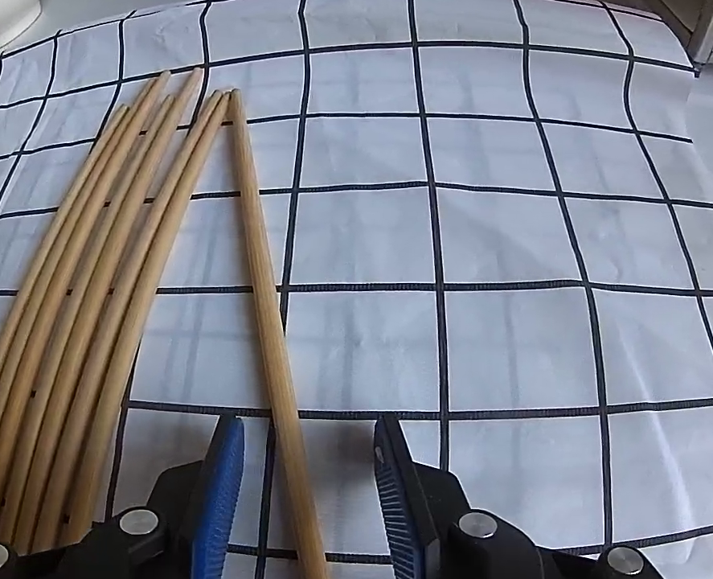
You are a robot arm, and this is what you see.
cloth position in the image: (506, 252)
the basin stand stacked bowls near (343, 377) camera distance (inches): no basin stand stacked bowls visible
